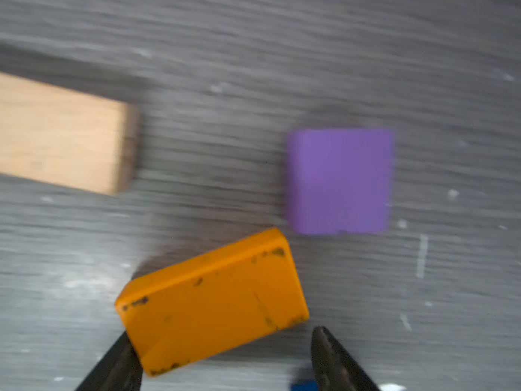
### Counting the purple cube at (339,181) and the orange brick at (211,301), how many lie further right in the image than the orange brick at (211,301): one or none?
one

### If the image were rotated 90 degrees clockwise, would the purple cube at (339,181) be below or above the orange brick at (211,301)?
below

